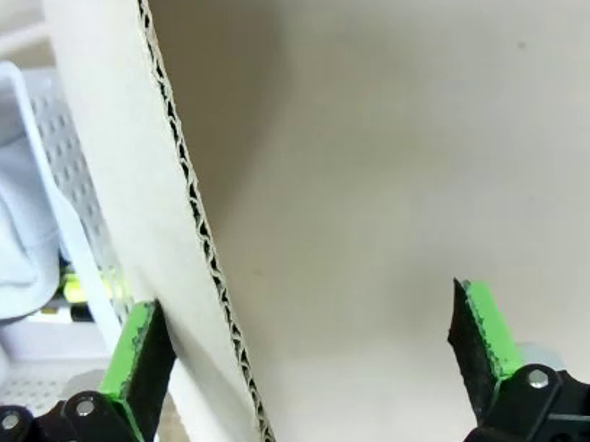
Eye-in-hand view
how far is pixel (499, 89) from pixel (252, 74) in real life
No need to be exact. About 13 centimeters, straight-line.
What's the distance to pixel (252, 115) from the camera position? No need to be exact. Estimated at 28 centimeters.
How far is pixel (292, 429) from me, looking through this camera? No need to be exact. I'd say 36 centimeters.
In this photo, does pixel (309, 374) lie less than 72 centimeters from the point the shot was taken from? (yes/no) Yes.
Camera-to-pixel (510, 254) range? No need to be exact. 29 centimeters, roughly.
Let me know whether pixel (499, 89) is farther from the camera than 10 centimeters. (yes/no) Yes.
